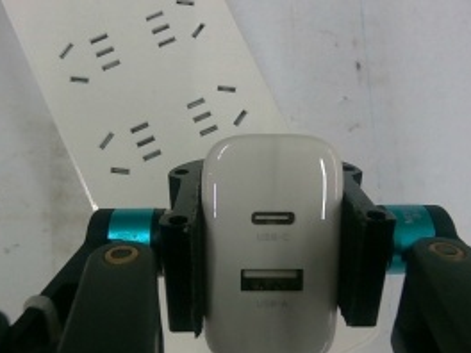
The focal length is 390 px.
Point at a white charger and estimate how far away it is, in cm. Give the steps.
Pixel: (270, 173)
Edge pixels: (207, 250), (338, 250)
Size in the image = 338 - 207 = 131 px
Real size: about 3.1 cm
Depth = focal length * real size / size in the image = 390 * 3.1 / 131 = 9.2 cm
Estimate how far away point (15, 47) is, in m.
0.189
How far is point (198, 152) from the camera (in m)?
0.159
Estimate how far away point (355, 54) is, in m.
0.199
